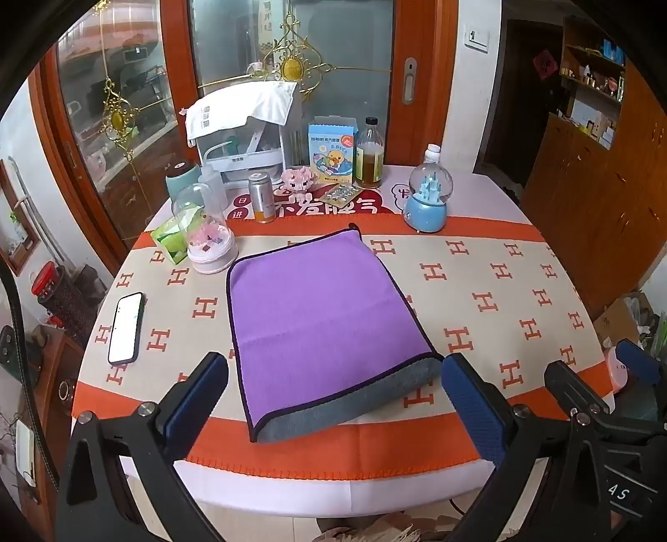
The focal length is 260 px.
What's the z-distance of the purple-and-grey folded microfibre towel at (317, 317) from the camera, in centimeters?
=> About 41.1 cm from the camera.
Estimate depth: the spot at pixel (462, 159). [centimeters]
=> Maybe 76.9 cm.
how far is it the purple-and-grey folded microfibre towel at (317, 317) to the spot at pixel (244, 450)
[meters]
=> approx 0.235 m
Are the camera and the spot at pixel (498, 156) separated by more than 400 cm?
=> No
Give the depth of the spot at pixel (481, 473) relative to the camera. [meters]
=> Somewhere near 0.239 m.
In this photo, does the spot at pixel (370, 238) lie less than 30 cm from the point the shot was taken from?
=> No
